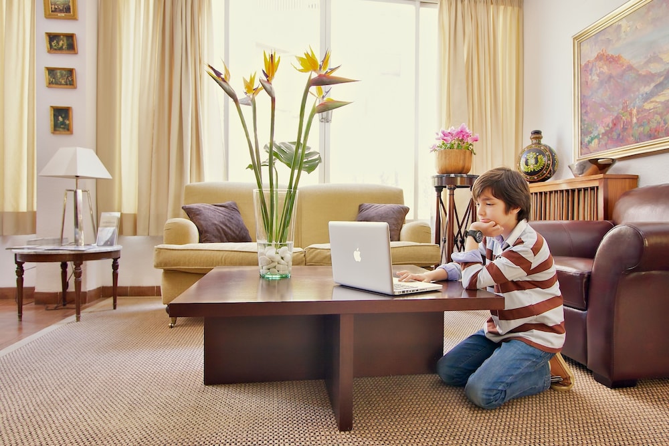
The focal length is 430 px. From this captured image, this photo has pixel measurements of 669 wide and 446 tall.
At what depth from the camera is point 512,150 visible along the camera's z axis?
3.97m

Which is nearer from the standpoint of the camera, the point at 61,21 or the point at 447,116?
the point at 61,21

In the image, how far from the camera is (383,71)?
3.93 m

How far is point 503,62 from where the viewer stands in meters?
3.99

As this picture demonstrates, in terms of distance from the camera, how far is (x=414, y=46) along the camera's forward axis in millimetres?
3973

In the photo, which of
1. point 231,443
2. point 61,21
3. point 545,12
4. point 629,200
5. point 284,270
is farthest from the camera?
point 545,12

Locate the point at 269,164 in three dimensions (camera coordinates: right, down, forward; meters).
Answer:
(-0.24, -0.21, 1.55)

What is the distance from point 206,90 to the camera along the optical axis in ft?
11.7

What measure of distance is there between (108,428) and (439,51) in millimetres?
3768

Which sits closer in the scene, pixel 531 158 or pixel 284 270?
pixel 284 270

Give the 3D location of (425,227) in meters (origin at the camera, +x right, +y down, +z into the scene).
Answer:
(0.62, 0.03, 2.91)

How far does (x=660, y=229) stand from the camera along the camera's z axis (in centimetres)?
148

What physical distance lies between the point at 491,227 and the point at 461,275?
0.62ft

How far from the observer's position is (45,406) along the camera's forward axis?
139 cm

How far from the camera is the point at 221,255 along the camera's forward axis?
2510 millimetres

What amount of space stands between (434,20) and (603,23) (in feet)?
4.90

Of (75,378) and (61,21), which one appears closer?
(75,378)

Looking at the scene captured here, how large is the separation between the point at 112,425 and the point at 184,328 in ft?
3.94

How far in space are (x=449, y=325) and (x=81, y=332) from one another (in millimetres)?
2072

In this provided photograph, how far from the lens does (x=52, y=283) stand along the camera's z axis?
3.12 meters

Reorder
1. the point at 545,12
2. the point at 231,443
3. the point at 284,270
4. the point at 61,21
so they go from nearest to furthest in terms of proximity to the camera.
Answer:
the point at 231,443 < the point at 284,270 < the point at 61,21 < the point at 545,12

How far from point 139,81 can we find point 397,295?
3189 mm

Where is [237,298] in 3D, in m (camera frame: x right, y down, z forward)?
(-0.26, 0.20, 1.15)
